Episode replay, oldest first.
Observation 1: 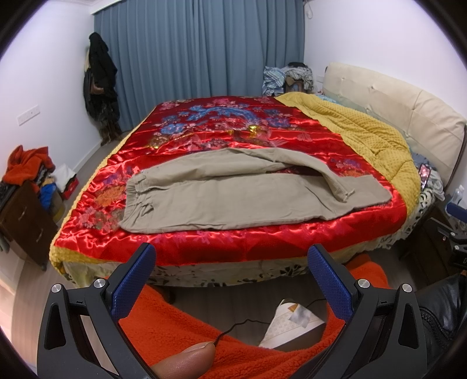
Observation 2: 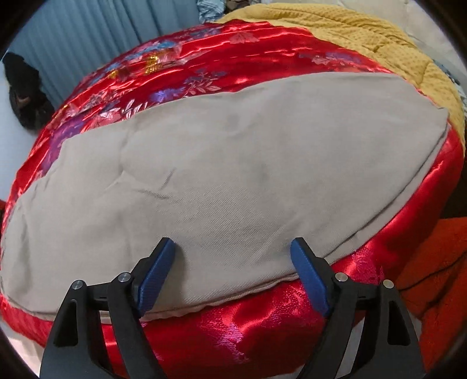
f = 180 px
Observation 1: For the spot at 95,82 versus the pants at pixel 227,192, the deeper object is the spot at 95,82.
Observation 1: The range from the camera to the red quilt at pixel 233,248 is 400 mm.
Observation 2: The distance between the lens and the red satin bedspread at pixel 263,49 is 317 mm.
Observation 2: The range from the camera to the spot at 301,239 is 98 mm.
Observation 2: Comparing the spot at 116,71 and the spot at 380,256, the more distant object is the spot at 116,71.
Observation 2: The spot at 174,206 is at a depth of 128 mm.
